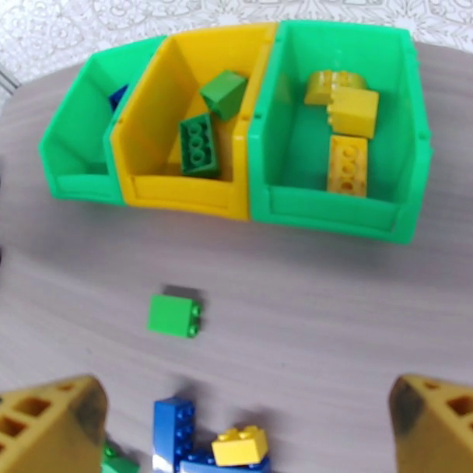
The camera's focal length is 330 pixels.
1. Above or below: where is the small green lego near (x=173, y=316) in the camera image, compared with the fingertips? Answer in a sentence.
In the camera image, the small green lego near (x=173, y=316) is above the fingertips.
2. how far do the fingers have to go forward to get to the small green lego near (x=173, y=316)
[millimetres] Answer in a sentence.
Along the tool axis, the small green lego near (x=173, y=316) sits beyond the tool tip by 139 mm.
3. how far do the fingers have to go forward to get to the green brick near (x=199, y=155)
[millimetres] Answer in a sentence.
Along the tool axis, the green brick near (x=199, y=155) sits beyond the tool tip by 231 mm.
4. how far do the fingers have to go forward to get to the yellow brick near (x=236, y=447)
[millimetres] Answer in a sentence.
Along the tool axis, the yellow brick near (x=236, y=447) sits beyond the tool tip by 46 mm.
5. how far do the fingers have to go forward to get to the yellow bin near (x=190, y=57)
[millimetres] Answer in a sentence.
Along the tool axis, the yellow bin near (x=190, y=57) sits beyond the tool tip by 300 mm.
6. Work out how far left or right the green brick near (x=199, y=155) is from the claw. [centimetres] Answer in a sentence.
The left-right offset of the green brick near (x=199, y=155) with respect to the end effector is 4.9 cm to the left.
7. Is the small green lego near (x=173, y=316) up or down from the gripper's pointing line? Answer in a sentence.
In the tool frame, the vertical direction toward the small green lego near (x=173, y=316) is down.
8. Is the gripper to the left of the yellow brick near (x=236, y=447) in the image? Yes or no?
no
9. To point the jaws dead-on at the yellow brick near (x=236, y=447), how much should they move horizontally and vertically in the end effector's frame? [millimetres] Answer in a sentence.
To line the gripper up with the yellow brick near (x=236, y=447) in its own frame, it should move 13 mm to the left and 134 mm down.
